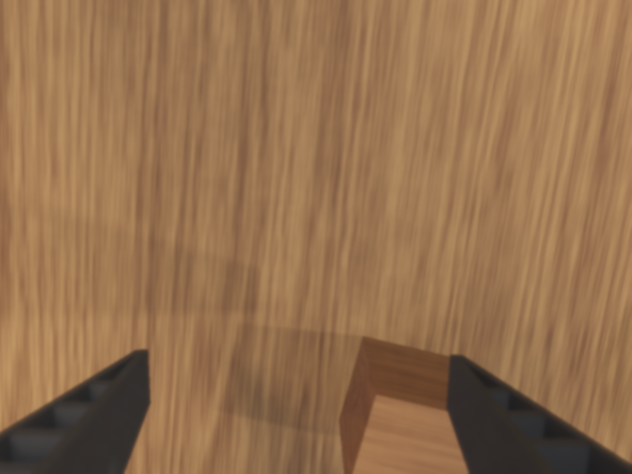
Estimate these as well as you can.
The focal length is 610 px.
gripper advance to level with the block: 0.8 cm.
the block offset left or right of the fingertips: Right 2.0 cm.
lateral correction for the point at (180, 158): Left.
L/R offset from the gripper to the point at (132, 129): Left 3.9 cm.
